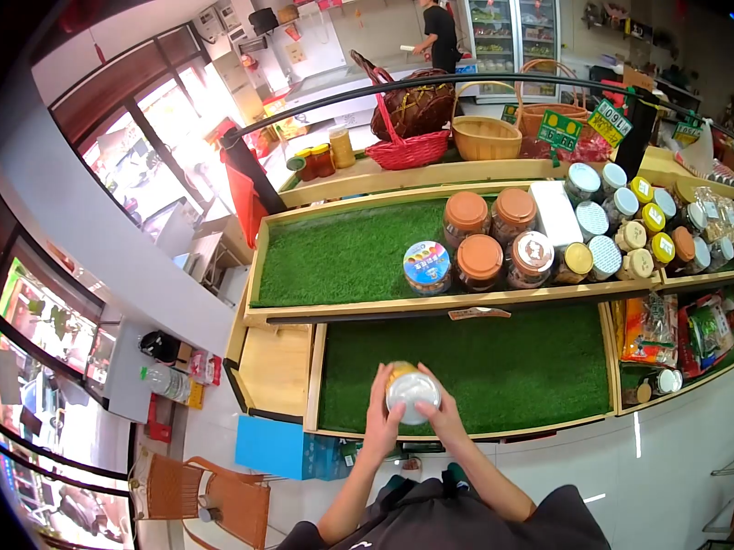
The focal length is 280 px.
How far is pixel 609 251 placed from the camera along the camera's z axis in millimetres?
480

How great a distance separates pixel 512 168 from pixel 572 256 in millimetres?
387

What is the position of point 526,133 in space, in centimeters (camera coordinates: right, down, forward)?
(52.3, -49.1, 75.2)

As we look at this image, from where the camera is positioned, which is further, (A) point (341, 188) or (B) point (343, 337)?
(B) point (343, 337)

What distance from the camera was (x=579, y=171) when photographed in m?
0.515

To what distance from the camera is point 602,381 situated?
2.397ft

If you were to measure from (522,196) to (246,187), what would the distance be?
28.58 inches

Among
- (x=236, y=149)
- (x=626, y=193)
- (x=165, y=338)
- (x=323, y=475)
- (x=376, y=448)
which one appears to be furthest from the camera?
(x=165, y=338)

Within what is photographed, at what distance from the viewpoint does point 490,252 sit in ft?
1.794

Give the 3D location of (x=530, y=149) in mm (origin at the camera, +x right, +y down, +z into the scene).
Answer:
(532, -432, 759)

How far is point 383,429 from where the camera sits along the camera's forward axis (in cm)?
40.6

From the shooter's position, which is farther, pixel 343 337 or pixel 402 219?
pixel 343 337

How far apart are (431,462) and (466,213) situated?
1373 millimetres

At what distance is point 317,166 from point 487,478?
43.66 inches

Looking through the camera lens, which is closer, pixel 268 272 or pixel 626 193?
pixel 626 193

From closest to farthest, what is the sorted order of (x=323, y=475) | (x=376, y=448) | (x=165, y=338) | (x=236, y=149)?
(x=376, y=448), (x=236, y=149), (x=323, y=475), (x=165, y=338)

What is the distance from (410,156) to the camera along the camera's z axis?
2.516ft

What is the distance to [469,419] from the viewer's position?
2.708 feet

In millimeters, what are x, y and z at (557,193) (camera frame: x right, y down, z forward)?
(467, -212, 566)

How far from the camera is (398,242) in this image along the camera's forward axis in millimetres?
755

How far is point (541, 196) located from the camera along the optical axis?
22.78 inches

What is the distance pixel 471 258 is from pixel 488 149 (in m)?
0.413

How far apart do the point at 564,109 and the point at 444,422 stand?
3.673 feet
